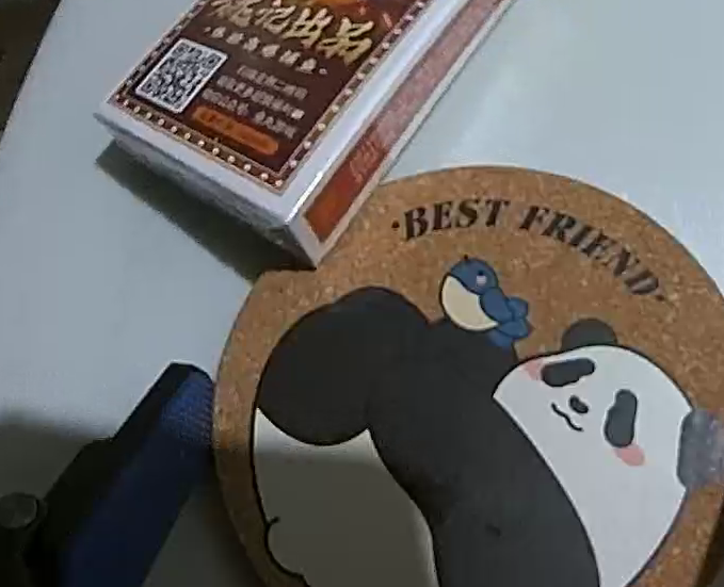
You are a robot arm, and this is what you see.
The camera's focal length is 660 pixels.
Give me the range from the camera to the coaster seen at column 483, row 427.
roughly 104 millimeters
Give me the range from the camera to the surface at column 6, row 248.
roughly 144 millimeters
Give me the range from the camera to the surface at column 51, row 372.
roughly 132 millimeters
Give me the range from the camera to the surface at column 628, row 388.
roughly 101 millimeters
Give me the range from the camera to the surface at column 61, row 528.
roughly 75 millimeters
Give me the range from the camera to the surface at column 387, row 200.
roughly 121 millimeters
